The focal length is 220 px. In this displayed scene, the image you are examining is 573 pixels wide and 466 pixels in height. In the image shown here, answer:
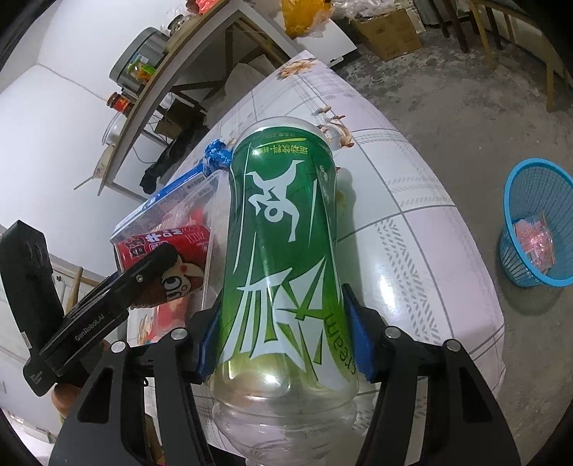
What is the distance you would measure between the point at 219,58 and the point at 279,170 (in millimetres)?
1710

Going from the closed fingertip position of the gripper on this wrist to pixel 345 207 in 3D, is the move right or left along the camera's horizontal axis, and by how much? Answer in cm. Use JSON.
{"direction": "right", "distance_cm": 4.2}

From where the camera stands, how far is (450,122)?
0.552 meters

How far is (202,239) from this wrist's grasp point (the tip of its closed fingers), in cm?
9.9

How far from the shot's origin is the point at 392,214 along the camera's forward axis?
131mm

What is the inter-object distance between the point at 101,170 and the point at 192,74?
103.5 centimetres

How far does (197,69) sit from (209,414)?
1892mm

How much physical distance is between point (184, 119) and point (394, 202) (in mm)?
1840

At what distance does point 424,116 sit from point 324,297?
2.969 feet

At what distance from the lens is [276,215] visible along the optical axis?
0.327ft

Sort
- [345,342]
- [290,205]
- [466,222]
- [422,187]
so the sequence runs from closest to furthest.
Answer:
[345,342], [290,205], [422,187], [466,222]

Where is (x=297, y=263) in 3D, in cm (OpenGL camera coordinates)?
(0.5, -1.1, -9.2)

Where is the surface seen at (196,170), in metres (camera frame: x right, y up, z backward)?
(-0.133, 0.102, -0.305)

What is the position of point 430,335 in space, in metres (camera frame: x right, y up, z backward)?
(0.076, -0.050, -0.088)

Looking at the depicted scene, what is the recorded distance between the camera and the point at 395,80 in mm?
781

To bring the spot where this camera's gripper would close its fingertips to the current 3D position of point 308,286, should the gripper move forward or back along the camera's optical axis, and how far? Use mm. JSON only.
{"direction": "back", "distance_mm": 41}

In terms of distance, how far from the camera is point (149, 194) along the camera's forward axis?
1181 millimetres

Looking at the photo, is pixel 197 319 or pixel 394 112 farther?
pixel 394 112

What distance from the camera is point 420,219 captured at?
4.86 inches

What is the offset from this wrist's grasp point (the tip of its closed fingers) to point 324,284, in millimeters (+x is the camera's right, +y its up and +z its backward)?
(16, 17, 38)

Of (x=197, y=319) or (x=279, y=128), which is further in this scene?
(x=279, y=128)

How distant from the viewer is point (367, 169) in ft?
0.511

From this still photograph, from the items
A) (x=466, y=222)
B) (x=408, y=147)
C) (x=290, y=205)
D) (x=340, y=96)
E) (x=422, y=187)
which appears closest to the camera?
(x=290, y=205)

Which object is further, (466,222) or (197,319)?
(466,222)

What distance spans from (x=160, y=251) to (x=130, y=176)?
1484 mm

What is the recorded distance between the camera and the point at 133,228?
0.287 meters

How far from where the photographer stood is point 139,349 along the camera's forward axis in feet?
0.214
